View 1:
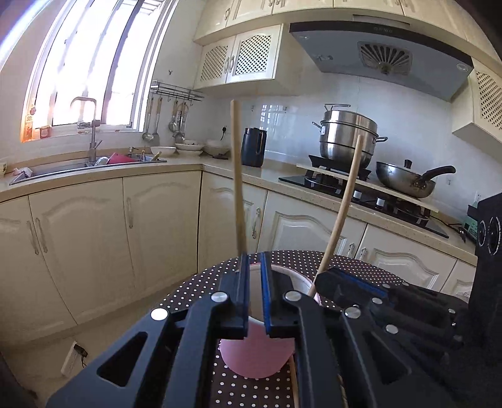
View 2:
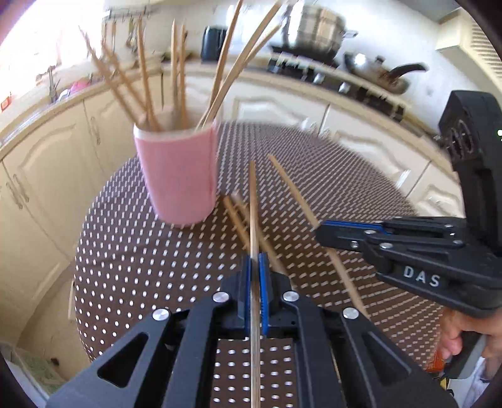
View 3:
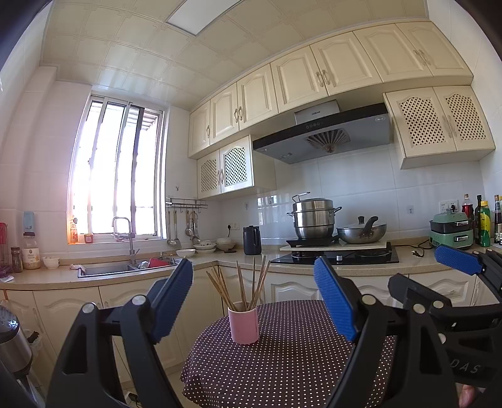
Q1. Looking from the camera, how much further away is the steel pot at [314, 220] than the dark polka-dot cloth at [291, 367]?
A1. 81.4 centimeters

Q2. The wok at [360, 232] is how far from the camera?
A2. 89.4 centimeters

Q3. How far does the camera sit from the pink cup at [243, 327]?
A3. 44.6 centimeters

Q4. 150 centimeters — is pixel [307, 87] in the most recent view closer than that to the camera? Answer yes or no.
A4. Yes

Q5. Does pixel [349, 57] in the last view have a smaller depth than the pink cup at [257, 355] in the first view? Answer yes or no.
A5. No

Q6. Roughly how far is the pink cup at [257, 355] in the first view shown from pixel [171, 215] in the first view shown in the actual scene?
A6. 84.2 centimeters

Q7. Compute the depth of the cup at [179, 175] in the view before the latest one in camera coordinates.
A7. 15.3 centimeters

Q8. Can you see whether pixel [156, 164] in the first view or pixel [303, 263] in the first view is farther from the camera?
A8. Pixel [156, 164] in the first view

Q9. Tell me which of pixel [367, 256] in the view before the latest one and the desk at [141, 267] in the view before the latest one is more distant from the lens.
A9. The desk at [141, 267] in the view before the latest one

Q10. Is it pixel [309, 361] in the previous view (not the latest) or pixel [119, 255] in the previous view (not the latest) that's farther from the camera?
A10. Pixel [119, 255] in the previous view (not the latest)

